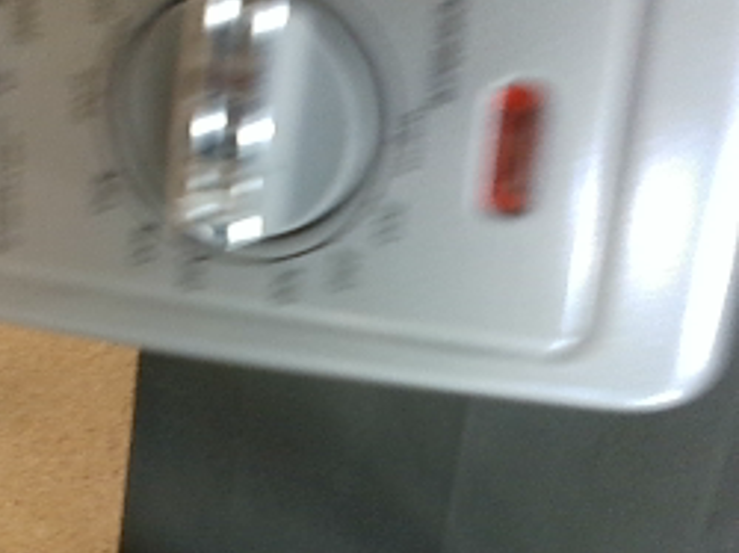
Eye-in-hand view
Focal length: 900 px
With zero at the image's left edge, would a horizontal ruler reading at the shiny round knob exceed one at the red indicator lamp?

No.

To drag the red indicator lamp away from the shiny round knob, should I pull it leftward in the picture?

No.

